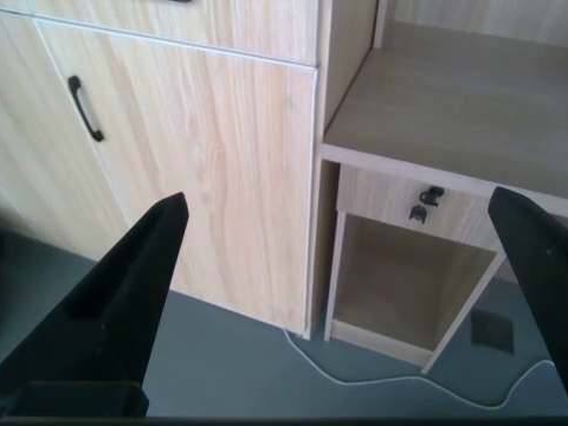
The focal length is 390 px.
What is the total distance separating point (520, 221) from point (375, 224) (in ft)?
3.359

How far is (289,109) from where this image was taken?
519 mm

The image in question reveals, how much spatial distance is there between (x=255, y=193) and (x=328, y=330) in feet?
1.572

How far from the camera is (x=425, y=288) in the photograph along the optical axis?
0.987 meters

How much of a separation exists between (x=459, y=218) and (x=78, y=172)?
2.392ft

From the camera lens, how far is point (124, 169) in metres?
0.747

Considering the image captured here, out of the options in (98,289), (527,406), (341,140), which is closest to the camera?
(98,289)

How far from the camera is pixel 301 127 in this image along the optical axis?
1.741ft

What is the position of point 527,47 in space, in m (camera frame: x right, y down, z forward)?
(0.456, -0.309, 0.711)

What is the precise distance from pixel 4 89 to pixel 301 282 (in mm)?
649

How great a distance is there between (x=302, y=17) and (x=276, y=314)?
68.4cm

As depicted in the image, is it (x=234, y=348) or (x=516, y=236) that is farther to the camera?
(x=234, y=348)

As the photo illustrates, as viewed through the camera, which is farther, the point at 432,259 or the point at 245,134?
the point at 432,259

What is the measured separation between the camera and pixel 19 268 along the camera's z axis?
3.861 ft

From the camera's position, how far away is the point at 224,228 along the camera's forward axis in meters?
0.765

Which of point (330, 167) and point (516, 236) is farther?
point (330, 167)

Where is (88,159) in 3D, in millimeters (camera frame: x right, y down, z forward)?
(-375, -103, 768)

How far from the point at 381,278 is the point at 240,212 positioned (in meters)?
0.480

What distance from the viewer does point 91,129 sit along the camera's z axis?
66.9 cm

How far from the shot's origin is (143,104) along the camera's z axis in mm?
610

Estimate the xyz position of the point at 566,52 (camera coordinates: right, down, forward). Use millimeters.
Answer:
(520, -296, 696)

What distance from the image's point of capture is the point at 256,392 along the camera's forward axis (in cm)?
94.1

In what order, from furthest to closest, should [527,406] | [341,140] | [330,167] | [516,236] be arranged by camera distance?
[527,406] → [330,167] → [341,140] → [516,236]
